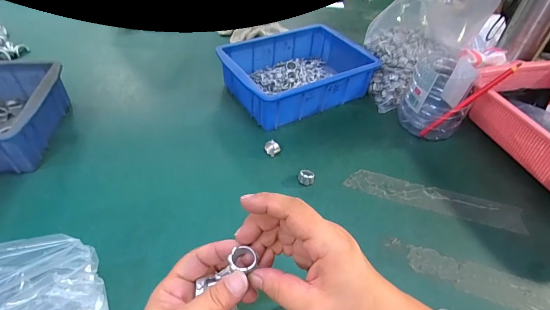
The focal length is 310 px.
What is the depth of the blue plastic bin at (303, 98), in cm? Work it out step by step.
Opposite edges: (230, 93), (375, 56)
True size: about 26.8 cm
Size in the image = sqrt((375 - 230)^2 + (93 - 56)^2) = 150 px
Distance from the camera = focal length * true size / size in the image = 310 * 26.8 / 150 = 55.4 cm
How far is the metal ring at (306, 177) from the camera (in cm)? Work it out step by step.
Opposite edges: (297, 177), (314, 177)
True size: about 2.4 cm
Size in the image = 314 - 297 = 17 px
Distance from the camera = focal length * true size / size in the image = 310 * 2.4 / 17 = 43.8 cm
